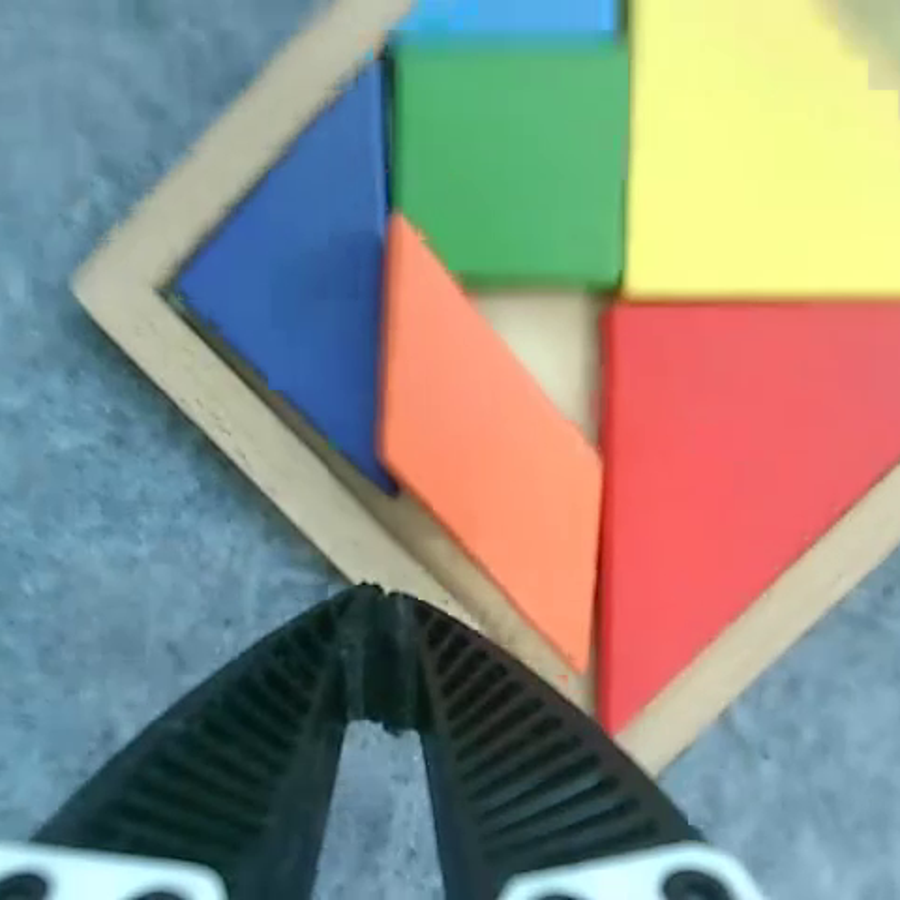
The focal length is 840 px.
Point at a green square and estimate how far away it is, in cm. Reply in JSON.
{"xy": [512, 132], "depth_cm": 12.9}
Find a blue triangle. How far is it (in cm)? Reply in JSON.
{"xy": [287, 280], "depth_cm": 13.1}
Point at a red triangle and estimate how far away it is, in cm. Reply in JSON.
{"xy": [752, 420], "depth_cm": 13.3}
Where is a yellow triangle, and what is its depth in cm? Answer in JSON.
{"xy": [786, 177], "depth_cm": 13.0}
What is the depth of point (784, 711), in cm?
14.3
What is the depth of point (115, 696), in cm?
14.4
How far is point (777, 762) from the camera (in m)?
0.14
